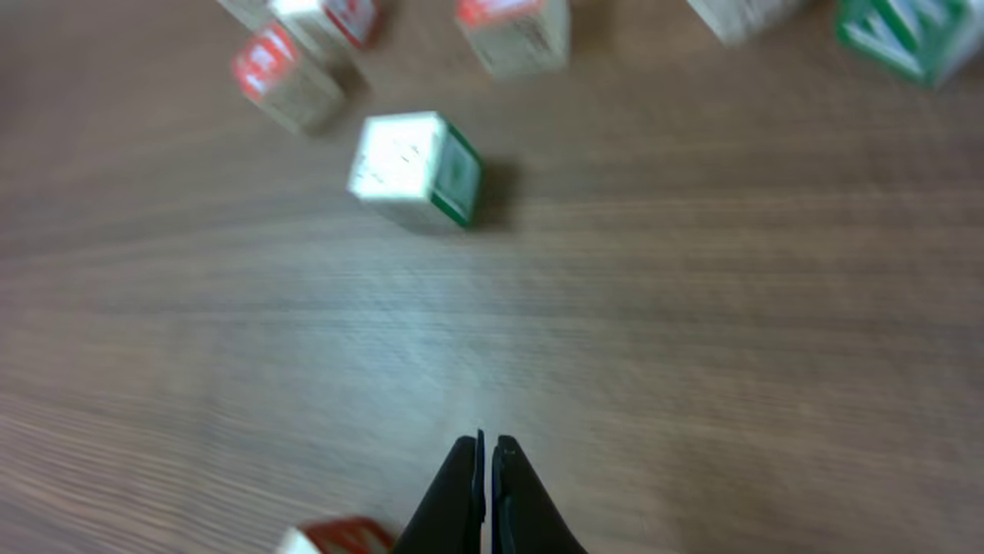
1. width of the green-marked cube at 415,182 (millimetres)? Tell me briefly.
Something like 44mm.
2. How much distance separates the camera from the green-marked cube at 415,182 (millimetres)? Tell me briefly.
Approximately 161mm.
